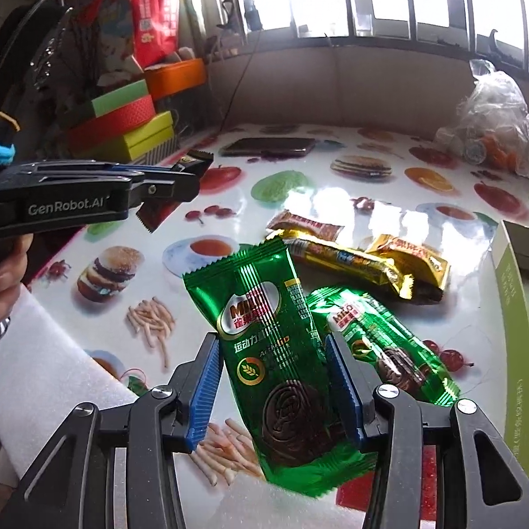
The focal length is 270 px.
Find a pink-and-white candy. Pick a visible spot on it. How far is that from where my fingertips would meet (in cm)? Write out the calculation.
Where the fingertips would meet: pixel (273, 343), depth ≈ 12.9 cm
Pink-and-white candy: pixel (309, 226), depth ≈ 25.2 cm
Ahead = object depth - fingertip depth = 25.2 - 12.9 = 12.3 cm
Right of the fingertips ≈ 3.4 cm
Down from the fingertips ≈ -7.6 cm
Distance = √(ahead² + right² + down²) = √(12.3² + 3.4² + (-7.6)²) = 14.9 cm
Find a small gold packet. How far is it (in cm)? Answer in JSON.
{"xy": [410, 259], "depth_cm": 20.5}
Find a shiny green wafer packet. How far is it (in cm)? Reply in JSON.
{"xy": [273, 352], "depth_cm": 10.7}
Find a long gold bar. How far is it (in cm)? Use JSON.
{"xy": [344, 259], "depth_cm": 20.9}
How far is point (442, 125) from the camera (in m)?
0.448
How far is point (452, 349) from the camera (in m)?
0.158
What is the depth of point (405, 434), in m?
0.054
